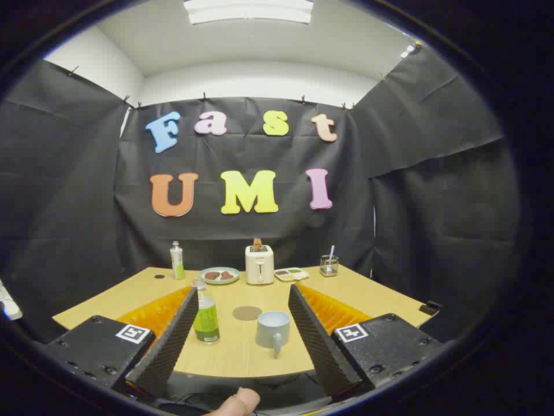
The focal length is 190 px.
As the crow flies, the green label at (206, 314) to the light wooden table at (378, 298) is 58.6 centimeters.
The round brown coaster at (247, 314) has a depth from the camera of 49.6 centimeters.
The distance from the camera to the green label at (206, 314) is 30.8 centimeters.
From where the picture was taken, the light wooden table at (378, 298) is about 52.7 centimeters away.
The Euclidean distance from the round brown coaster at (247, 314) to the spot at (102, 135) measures 136.6 centimeters.
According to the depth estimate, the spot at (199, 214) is 102.6 centimeters from the camera.
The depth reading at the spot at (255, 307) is 55.0 centimeters.
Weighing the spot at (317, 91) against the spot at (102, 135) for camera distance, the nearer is the spot at (102, 135).
